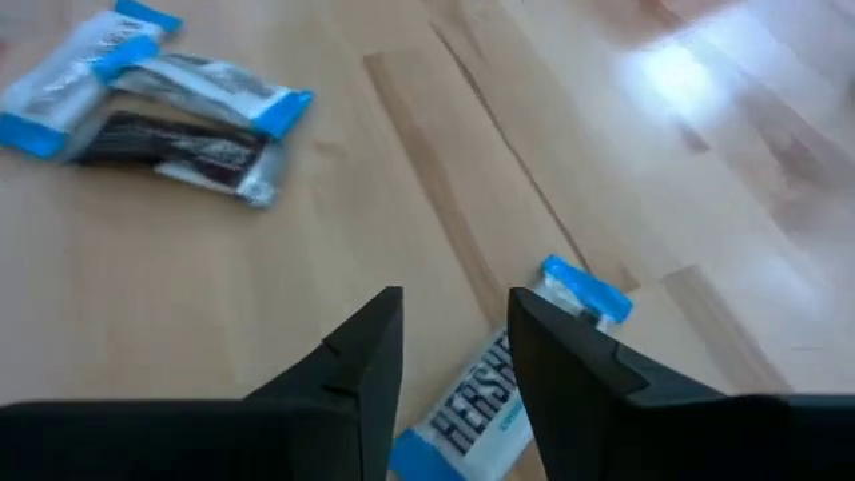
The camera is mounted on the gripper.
Q: Is the blue-and-white packet near (48, 100) located at the right of the gripper, in this picture? (yes/no)
A: no
Q: How far forward until the jaws are level with the blue-and-white packet near (48, 100)?
A: 0.095 m
Q: wrist camera vertical offset from the gripper's centerline to the blue-and-white packet near (48, 100)
A: up by 0.045 m
